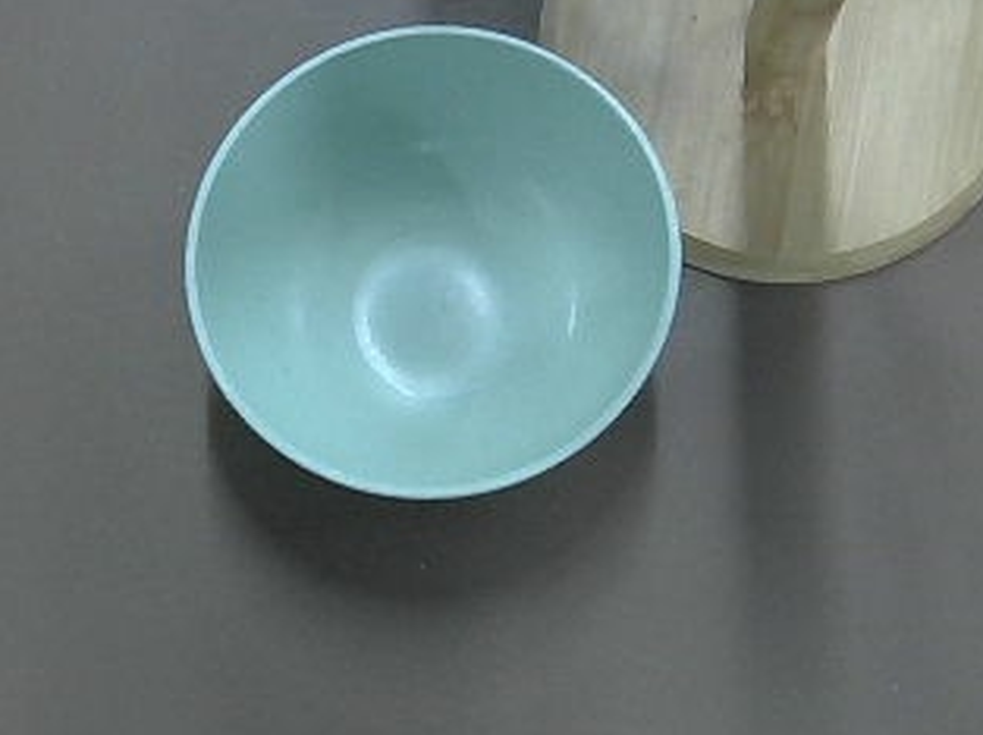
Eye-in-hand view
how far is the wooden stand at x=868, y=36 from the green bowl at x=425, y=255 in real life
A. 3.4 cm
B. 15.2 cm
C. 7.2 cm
B.
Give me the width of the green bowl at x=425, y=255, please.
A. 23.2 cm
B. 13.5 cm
B.
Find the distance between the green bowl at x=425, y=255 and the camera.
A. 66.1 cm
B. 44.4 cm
B.
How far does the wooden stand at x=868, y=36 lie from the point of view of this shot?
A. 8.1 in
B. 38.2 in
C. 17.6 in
C.
